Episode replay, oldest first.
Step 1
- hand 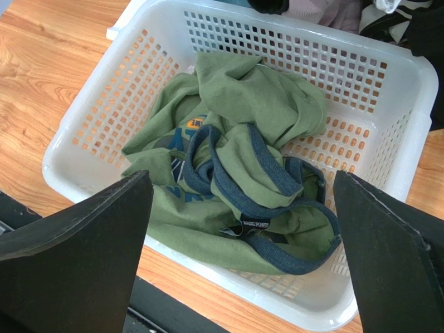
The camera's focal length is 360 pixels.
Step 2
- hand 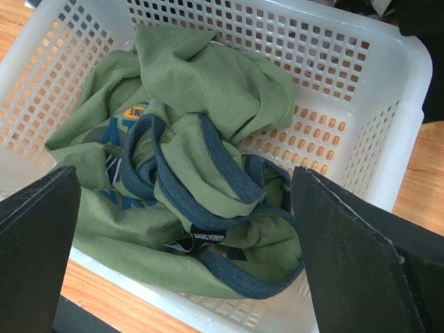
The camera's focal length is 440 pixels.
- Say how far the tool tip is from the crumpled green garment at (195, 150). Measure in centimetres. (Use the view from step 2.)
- approximately 20.6 cm
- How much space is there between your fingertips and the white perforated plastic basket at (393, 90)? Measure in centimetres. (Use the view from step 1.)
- approximately 27.5 cm
